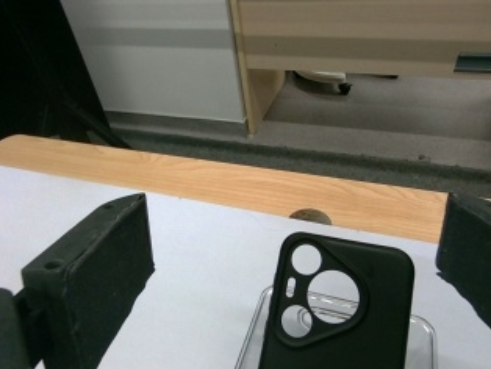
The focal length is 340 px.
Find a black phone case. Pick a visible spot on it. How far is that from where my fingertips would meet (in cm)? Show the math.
Where the fingertips would meet: at (291, 207), depth: about 11.2 cm
Black phone case: at (357, 347), depth: about 18.1 cm
Ahead = object depth - fingertip depth = 18.1 - 11.2 = 6.9 cm
Right of the fingertips: about 4.1 cm
Down from the fingertips: about 7.9 cm
Distance = sqrt(ahead^2 + right^2 + down^2) = sqrt(6.9^2 + 4.1^2 + 7.9^2) = 11.3 cm
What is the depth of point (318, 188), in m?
0.42
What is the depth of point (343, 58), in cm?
127.4
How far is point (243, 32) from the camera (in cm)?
132.7
